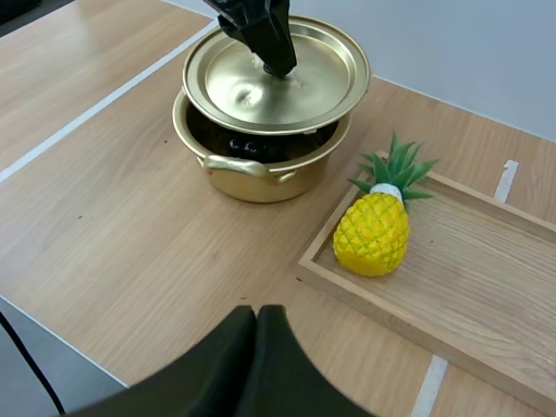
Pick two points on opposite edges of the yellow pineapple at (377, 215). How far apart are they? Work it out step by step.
Physical size ≈ 12.2 cm
Edges: (352, 270), (411, 142)
Size in pixels = √((411 − 352)² + (270 − 142)²) = 141 px
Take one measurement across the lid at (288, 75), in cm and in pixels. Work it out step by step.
Physical size ≈ 16.4 cm
Edges: (186, 93), (367, 62)
Size in pixels = √((367 − 186)² + (93 − 62)²) = 184 px
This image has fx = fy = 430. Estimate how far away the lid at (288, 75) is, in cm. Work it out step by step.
Depth = focal length × physical size / size in pixels = 430 × 16.4 / 184 = 38.3 cm
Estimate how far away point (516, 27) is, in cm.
42.7
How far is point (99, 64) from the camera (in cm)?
54.8
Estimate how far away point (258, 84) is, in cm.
37.1
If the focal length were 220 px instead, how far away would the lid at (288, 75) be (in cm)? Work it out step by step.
Depth = focal length × physical size / size in pixels = 220 × 16.4 / 184 = 19.6 cm
